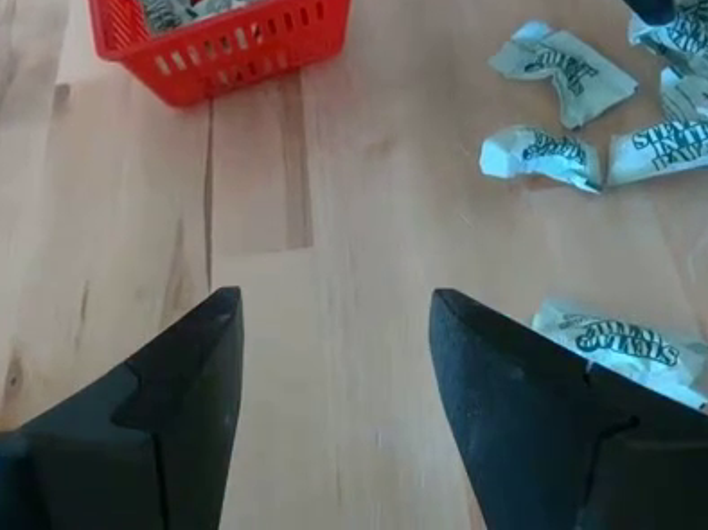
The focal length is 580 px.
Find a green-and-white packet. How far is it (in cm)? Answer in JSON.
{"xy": [541, 54], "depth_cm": 25.3}
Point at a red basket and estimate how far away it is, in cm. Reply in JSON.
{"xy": [238, 47], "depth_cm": 24.9}
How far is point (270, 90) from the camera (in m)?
0.279
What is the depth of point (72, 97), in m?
0.301
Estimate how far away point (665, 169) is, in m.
0.214
